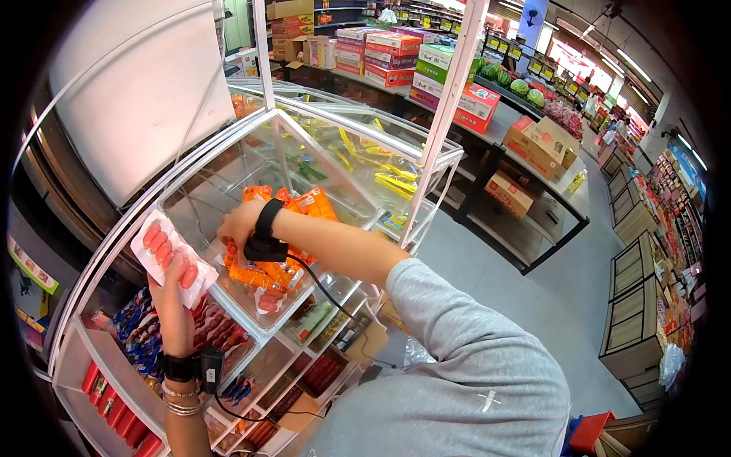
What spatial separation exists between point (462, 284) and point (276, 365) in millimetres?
1491

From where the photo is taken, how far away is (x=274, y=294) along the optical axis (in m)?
0.402

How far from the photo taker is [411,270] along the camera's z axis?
310 mm

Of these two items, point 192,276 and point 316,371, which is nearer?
point 192,276

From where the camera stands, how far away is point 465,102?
3.674 ft

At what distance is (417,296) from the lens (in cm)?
28.1

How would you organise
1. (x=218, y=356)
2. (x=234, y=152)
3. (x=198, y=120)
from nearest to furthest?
(x=218, y=356) → (x=198, y=120) → (x=234, y=152)

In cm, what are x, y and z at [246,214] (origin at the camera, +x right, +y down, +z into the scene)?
(-18.1, -3.4, 32.9)

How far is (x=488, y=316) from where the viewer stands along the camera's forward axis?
0.693ft

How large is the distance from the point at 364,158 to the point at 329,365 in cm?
86.8

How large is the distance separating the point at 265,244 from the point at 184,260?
0.426ft

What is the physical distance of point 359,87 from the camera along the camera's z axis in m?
1.700

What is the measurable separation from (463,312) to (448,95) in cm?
24.6

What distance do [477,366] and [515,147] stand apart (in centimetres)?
140.6

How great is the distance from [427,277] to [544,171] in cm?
131.7

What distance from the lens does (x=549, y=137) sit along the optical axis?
3.572 ft

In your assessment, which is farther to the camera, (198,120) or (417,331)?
(198,120)

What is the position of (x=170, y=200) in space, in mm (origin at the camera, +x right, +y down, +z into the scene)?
(-451, -82, 402)

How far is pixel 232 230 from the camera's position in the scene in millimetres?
333

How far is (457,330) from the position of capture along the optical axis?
21.7cm

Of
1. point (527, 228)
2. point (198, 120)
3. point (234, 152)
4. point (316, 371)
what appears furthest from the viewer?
point (527, 228)

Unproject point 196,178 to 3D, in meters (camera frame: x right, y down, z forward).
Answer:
(-0.392, -0.135, 0.435)

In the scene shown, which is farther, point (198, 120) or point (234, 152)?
point (234, 152)
